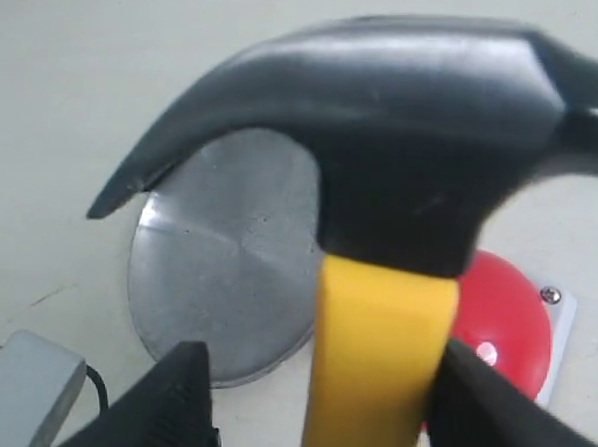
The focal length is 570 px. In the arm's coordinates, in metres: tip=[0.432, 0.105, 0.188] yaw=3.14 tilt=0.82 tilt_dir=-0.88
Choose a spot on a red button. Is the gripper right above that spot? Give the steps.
Red button: pixel (506, 316)
Where the gripper would land: (522, 377)
Gap right in the image ~ -0.004 m
Gap up in the image ~ 0.026 m
Image right, in the arm's axes = (cos(yaw), sin(yaw)) = (cos(3.14), sin(3.14)) = (-1.000, 0.002)
Image up, in the arm's axes = (-sin(yaw), cos(yaw)) = (-0.002, -1.000)
Move = gap right * image right + gap up * image up = -0.004 * (-1.000, 0.002) + 0.026 * (-0.002, -1.000) = (0.004, -0.026) m
Target = tip + move = (0.432, 0.105) + (0.004, -0.026) = (0.436, 0.079) m
Distance to move = sqrt(0.004**2 + (-0.026)**2) = 0.026 m
Lined up (within 0.02 m)? 0.026 >= 0.02, so no
